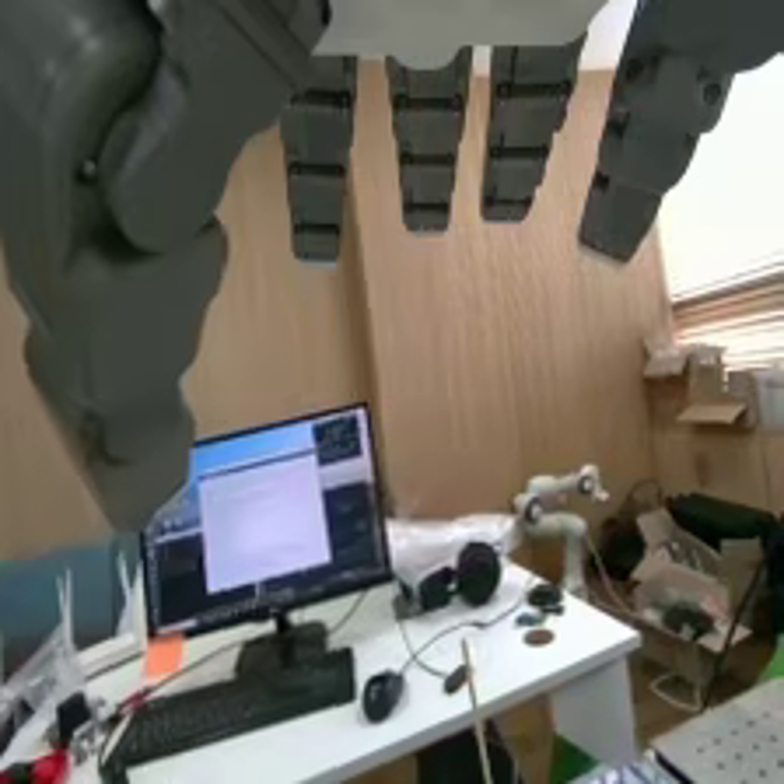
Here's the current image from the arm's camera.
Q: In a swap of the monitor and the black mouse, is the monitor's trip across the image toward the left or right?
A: right
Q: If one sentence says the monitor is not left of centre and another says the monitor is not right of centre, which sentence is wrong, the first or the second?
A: the first
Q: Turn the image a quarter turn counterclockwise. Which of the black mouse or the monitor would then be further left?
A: the monitor
